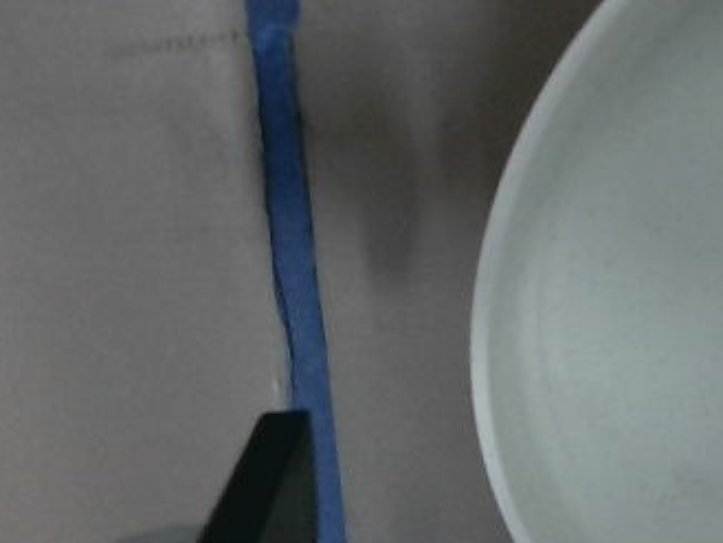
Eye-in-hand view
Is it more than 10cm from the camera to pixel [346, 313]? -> Yes
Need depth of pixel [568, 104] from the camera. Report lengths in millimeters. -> Around 184mm
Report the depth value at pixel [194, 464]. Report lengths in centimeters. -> Around 23.3cm
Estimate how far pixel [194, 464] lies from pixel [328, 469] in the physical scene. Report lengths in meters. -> Around 0.029m
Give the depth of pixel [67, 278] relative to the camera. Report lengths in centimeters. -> Around 21.7cm
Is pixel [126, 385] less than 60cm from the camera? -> Yes
